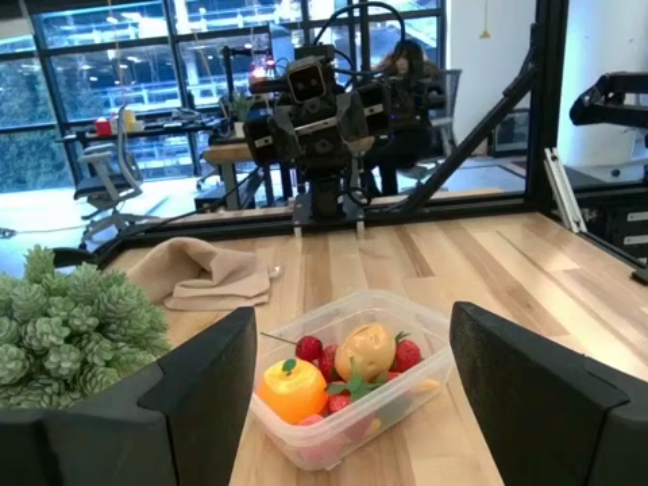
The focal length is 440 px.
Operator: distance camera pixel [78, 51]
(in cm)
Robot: 434.4 centimeters.
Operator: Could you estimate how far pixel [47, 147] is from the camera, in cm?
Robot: 459.2 centimeters.
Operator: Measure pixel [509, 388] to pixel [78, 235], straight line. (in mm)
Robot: 4319 millimeters.
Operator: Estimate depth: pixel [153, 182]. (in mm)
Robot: 4525 millimeters.
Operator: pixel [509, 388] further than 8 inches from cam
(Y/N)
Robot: N.
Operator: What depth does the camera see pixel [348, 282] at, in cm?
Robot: 56.2 centimeters.
